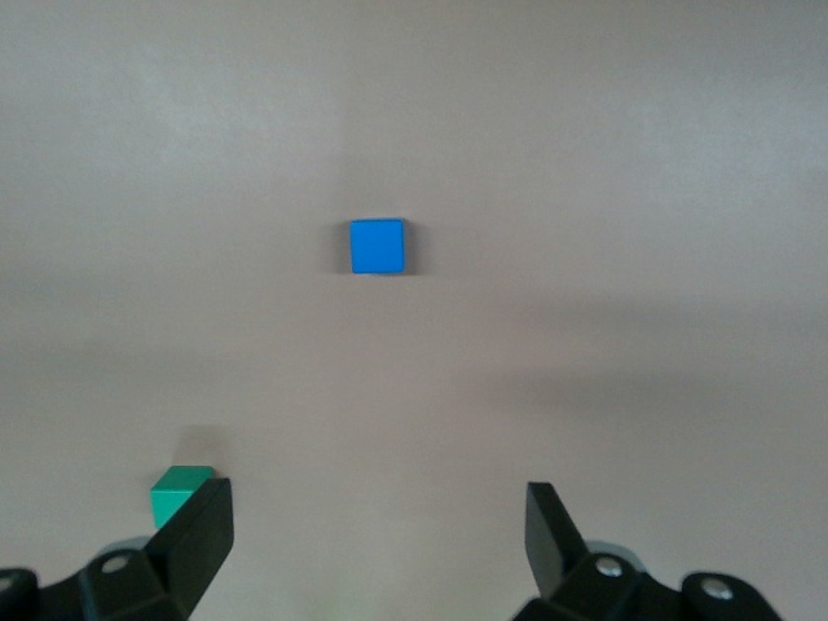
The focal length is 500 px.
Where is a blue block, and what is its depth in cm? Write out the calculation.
Position in the image: (378, 239)
Endpoints: (377, 219), (377, 273)
Size in pixels = 273 − 219 = 54 px
True size ≈ 5.1 cm
Depth = focal length × true size ÷ size in pixels = 500 × 5.1 ÷ 54 = 47.2 cm
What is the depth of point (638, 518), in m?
0.599
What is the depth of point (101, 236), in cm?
51.7
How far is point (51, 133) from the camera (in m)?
0.492
